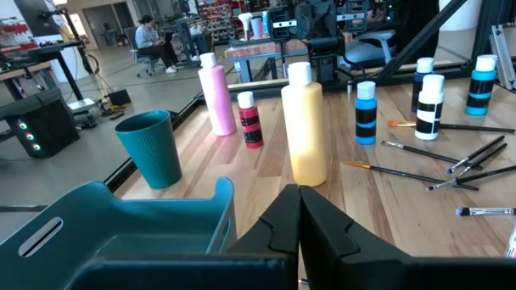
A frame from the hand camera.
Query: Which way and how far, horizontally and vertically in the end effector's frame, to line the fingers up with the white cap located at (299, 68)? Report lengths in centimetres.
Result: Right 1.9 centimetres / up 4.1 centimetres.
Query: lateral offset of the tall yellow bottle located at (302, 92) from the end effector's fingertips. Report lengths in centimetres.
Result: Right 2.3 centimetres.
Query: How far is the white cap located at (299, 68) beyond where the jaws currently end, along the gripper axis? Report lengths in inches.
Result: 9.3 inches.
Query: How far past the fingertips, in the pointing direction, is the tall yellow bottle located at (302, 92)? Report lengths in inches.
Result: 9.1 inches.
